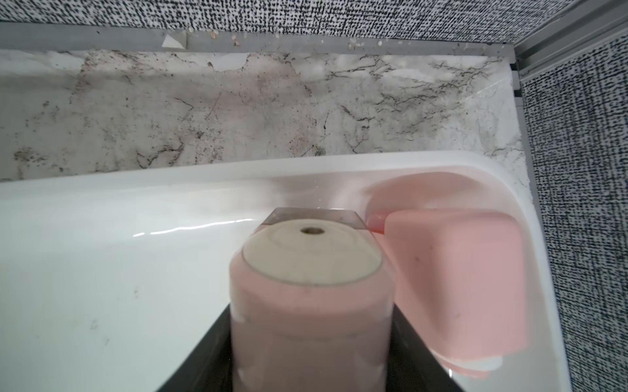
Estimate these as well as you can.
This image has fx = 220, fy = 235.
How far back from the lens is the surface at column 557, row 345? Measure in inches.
4.9

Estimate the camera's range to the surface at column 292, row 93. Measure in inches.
7.0

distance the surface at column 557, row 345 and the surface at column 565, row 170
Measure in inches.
9.3

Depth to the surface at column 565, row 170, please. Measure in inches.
10.2

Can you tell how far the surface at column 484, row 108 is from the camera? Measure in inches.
8.6

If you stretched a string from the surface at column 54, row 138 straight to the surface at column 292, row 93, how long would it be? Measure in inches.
6.4

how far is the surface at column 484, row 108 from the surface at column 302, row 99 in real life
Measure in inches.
7.3

